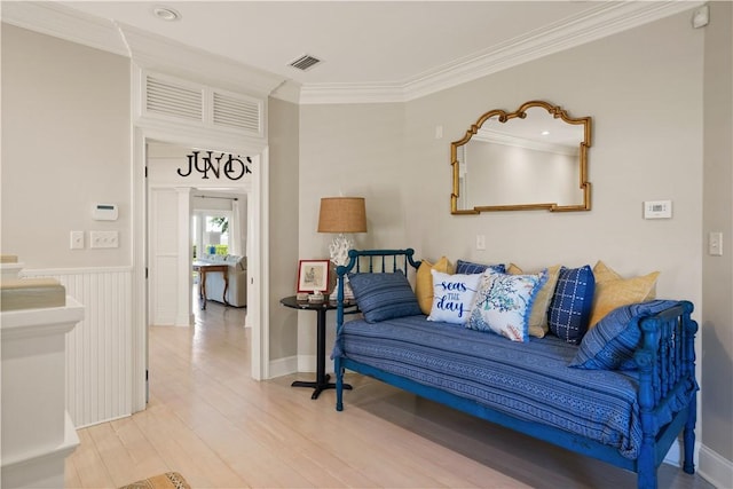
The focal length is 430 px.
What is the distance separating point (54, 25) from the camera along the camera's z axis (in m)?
2.61

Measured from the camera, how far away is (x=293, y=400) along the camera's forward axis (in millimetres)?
3246

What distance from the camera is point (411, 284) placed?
386cm

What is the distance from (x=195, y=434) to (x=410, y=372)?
1380 millimetres

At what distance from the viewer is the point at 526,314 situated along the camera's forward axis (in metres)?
2.46

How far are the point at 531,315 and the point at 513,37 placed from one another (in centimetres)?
185

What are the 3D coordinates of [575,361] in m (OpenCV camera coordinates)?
(0.95, 0.53, 1.96)

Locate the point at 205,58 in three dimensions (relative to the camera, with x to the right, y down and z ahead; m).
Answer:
(-1.18, -1.36, 3.17)

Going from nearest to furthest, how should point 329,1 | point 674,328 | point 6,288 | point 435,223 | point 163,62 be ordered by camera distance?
point 6,288, point 674,328, point 329,1, point 163,62, point 435,223

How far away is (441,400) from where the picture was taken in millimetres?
2443

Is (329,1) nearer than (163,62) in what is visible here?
Yes

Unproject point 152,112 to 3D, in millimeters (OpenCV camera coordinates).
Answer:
(-1495, -922, 3027)

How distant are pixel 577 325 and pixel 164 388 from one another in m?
3.04

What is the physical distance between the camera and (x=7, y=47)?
98.4 inches

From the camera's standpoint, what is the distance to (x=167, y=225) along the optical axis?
5914 mm

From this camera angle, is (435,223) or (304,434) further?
(435,223)

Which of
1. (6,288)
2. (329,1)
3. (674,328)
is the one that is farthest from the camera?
(329,1)

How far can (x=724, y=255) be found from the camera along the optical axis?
2.12m

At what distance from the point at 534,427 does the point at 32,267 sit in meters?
2.93

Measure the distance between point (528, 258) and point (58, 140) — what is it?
3.15m

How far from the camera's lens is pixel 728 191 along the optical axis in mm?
2084

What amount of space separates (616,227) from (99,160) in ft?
10.8
